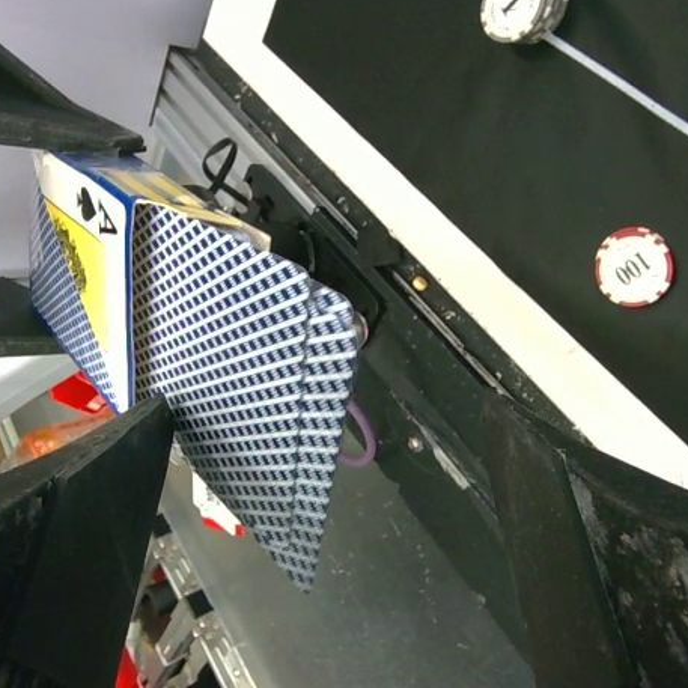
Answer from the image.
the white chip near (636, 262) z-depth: 12.2 in
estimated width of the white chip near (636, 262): 1.5 in
